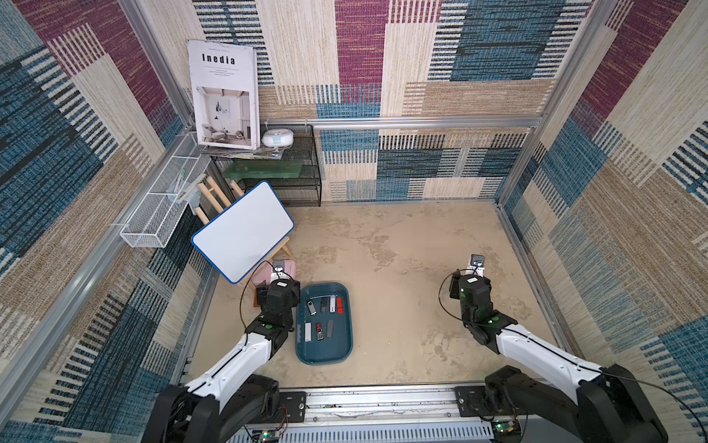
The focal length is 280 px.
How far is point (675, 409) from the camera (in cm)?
59.8
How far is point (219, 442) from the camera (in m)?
0.48
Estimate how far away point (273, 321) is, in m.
0.67
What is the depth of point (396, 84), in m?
0.88
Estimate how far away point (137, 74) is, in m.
0.74
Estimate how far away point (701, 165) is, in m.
0.54
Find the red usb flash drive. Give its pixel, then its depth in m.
(340, 310), 0.910 m
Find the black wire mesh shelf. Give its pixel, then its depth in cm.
(295, 180), 117.1 cm
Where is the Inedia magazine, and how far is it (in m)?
(225, 83), 0.777 m
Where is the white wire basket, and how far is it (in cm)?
(150, 226), 70.9 cm
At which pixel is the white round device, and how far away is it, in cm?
(274, 137), 88.4 cm
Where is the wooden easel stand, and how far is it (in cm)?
(215, 203), 82.5 cm
